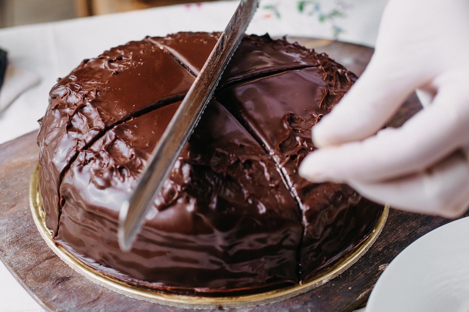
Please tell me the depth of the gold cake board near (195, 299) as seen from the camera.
45.9 cm
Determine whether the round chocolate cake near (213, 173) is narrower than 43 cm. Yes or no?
Yes
